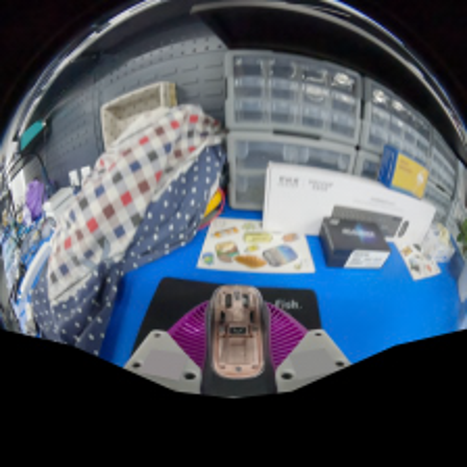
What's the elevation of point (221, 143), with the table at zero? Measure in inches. 6.7 in
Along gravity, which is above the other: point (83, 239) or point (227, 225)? point (83, 239)
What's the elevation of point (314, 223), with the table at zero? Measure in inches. 1.3 in
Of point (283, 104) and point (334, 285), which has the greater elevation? point (283, 104)
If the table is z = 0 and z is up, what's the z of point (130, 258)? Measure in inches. 1.3 in
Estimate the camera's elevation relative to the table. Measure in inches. 9.9 in
